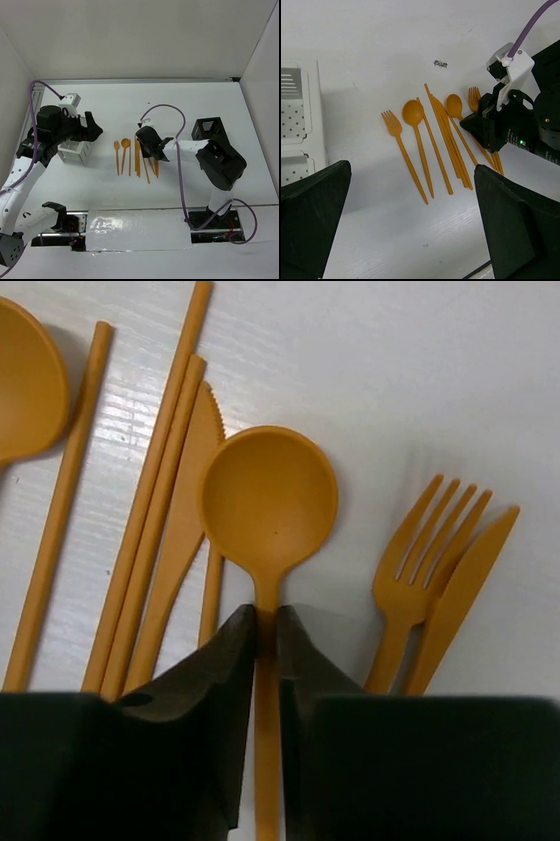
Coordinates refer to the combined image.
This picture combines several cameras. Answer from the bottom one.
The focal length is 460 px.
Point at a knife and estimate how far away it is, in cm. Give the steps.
Pixel: (466, 578)
Endpoints: (443, 591), (470, 605)
Span in pixels = sqrt((470 - 443)^2 + (605 - 591)^2) = 30 px
Physical span: about 1.0 cm
Depth = focal length * physical span / span in pixels = 460 * 1.0 / 30 = 15.3 cm
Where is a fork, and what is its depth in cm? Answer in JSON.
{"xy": [425, 549], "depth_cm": 14.6}
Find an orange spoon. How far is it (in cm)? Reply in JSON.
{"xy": [267, 503], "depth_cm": 13.9}
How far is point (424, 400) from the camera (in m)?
0.140
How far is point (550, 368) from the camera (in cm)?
13.8
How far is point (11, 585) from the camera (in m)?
0.151
